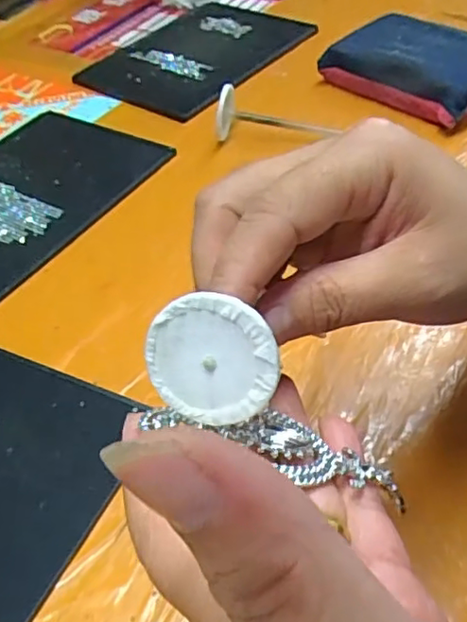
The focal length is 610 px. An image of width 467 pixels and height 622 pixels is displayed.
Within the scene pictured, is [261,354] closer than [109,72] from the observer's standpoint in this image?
Yes

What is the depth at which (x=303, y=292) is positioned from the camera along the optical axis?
6.97 inches

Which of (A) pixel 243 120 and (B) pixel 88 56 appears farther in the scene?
(B) pixel 88 56

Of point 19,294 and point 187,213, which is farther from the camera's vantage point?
point 187,213

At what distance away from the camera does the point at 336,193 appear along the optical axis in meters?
0.170

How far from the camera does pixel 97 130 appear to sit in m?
0.511

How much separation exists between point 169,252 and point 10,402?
0.456ft

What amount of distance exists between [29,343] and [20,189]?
0.157 meters

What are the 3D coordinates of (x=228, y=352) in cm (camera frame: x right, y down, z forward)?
(-0.1, 1.0, 15.1)

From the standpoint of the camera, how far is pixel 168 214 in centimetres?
41.9

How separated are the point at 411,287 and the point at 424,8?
690 millimetres

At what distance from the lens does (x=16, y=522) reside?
0.277 m

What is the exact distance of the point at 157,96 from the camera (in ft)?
1.793

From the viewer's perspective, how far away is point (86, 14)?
69.4 cm

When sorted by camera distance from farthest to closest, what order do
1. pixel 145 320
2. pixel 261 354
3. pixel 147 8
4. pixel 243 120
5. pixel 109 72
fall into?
pixel 147 8, pixel 109 72, pixel 243 120, pixel 145 320, pixel 261 354

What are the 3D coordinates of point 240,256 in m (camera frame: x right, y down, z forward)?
(0.002, -0.015, 0.166)

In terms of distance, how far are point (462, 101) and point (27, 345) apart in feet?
1.175

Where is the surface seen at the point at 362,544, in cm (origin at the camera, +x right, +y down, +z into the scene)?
(3.3, 5.9, 15.2)

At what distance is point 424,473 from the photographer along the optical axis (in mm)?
284

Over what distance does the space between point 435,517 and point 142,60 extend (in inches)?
19.18

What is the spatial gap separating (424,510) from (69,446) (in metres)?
0.170

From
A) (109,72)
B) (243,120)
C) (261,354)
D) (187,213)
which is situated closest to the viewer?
(261,354)

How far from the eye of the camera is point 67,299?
373 mm
